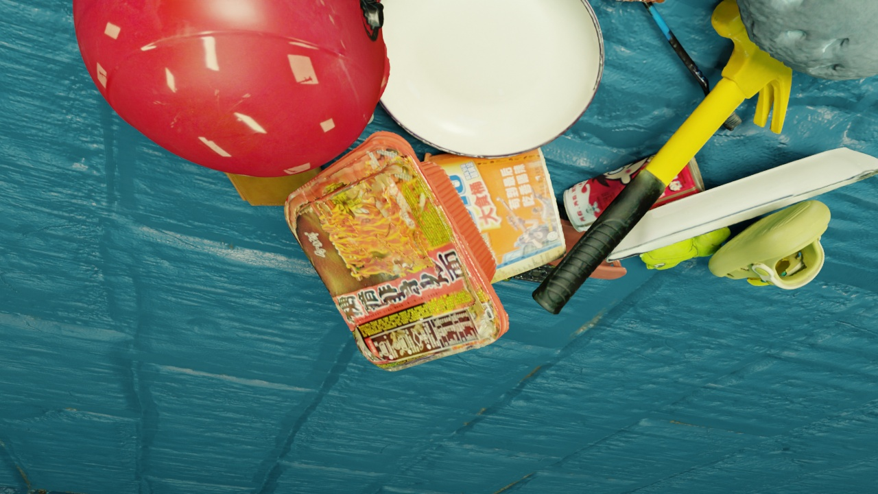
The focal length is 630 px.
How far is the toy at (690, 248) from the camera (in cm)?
76.0
